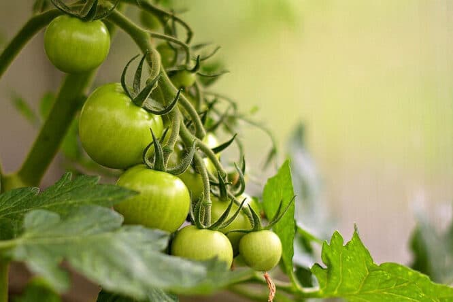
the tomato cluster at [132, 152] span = 0.146m.
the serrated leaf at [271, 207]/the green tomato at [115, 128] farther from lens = The serrated leaf.
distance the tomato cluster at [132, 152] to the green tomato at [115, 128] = 0.014m.
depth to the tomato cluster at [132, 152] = 0.348m.
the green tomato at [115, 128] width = 0.038m.
